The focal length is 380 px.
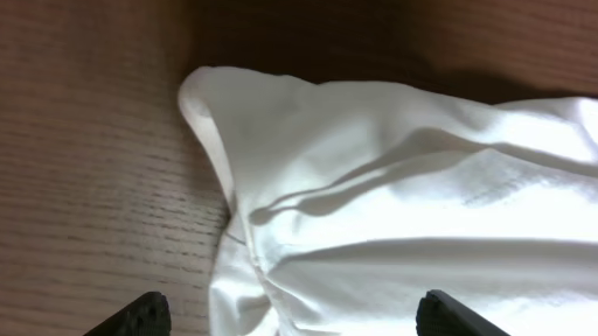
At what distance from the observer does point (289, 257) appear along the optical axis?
13.4 cm

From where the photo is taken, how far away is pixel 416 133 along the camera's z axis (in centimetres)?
13.8

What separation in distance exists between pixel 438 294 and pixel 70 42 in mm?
136

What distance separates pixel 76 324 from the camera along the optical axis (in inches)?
6.09

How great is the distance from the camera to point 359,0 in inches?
5.17

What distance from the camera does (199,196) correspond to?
145 mm

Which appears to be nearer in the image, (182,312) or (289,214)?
(289,214)

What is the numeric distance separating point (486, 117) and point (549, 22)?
42 millimetres

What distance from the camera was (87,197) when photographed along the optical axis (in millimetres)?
141

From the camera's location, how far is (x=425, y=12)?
13.4cm

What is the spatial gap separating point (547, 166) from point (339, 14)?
0.10 meters

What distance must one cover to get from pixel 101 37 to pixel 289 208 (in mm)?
85

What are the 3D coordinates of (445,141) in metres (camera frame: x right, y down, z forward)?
(0.054, -0.010, 0.140)

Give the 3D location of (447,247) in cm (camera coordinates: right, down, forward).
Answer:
(5.8, 3.1, 14.6)

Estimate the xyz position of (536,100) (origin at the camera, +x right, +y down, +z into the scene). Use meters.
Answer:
(0.090, -0.026, 0.145)

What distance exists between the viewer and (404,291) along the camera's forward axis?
0.461 feet

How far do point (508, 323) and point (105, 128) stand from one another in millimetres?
169

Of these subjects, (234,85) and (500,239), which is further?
(500,239)

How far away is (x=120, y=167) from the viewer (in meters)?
0.14

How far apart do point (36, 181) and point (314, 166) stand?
0.335 ft
